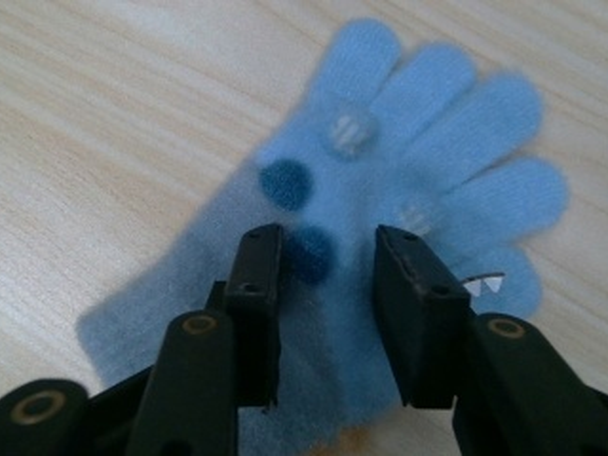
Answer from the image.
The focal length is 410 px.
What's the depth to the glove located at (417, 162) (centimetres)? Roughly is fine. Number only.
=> 10
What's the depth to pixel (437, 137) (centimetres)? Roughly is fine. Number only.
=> 11
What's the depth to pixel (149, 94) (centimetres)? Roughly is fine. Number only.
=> 12
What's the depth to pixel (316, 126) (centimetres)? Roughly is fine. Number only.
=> 10
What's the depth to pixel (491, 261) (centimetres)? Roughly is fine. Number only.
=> 10
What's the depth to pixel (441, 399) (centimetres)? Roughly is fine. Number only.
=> 7
